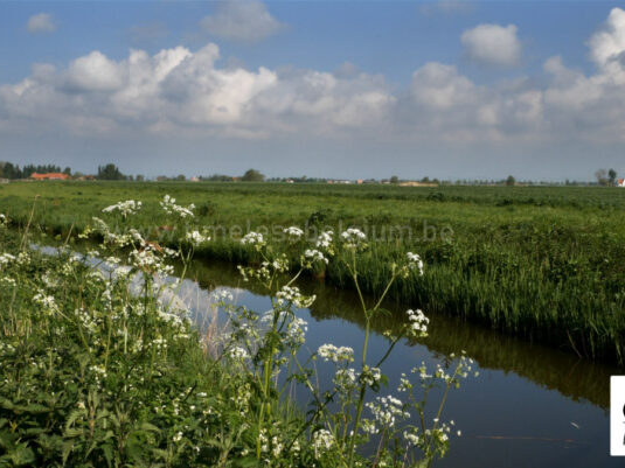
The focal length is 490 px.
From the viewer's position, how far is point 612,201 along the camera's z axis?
4937 centimetres

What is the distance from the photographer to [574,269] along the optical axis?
11584 mm

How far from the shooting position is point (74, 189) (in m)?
64.1

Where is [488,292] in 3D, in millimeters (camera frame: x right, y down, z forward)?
(4039, 1343, 11525)

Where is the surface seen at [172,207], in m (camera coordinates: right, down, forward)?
(-1.24, -0.24, 4.27)

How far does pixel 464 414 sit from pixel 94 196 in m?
48.5

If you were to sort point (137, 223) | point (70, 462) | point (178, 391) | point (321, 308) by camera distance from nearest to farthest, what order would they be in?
point (70, 462) < point (178, 391) < point (321, 308) < point (137, 223)

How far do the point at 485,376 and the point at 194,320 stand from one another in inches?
212

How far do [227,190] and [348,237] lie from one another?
71845mm

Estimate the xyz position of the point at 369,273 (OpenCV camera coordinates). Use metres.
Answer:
(1.57, 1.10, 13.73)

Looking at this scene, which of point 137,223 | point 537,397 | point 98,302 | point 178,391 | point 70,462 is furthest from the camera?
point 137,223

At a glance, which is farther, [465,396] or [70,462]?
[465,396]

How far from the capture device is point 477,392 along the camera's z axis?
8077 mm

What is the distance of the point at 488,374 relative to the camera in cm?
896

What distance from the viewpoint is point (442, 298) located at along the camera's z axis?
1206cm

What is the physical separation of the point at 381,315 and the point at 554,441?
20.1 feet

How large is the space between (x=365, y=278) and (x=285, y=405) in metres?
8.29

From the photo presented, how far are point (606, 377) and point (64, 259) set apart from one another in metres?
9.18

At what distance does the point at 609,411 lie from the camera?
7.71 meters

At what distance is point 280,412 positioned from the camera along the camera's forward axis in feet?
18.3

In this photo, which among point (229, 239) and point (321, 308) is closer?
point (321, 308)

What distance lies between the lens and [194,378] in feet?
11.8

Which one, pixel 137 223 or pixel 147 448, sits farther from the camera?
pixel 137 223
